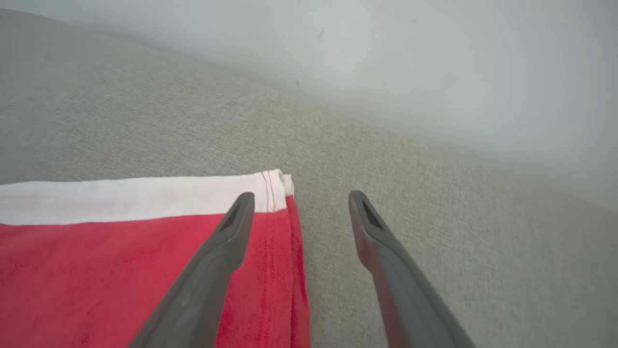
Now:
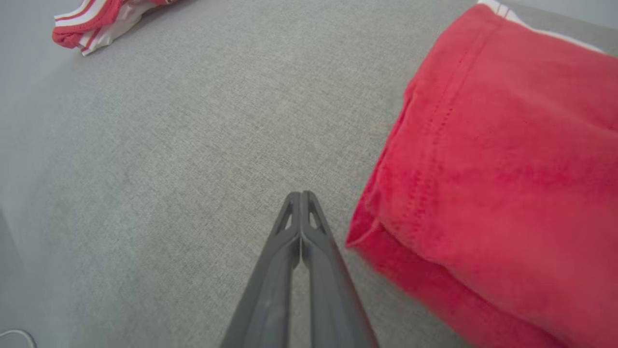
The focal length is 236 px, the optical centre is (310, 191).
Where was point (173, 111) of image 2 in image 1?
out of view
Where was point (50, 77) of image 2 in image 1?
out of view
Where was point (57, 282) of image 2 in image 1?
out of view
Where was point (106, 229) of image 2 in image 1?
out of view
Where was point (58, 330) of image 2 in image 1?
out of view
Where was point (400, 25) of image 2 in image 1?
[59, 136]
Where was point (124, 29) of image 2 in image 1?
out of view
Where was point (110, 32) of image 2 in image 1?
out of view
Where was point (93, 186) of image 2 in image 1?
out of view
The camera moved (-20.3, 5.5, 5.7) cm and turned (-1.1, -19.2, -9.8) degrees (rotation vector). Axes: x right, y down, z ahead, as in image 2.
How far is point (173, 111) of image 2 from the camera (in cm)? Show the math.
In image 1: out of view, so can't triangulate
Estimated depth ≈ 19.1 cm
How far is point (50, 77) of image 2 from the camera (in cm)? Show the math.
In image 1: out of view, so can't triangulate
Estimated depth ≈ 29.5 cm
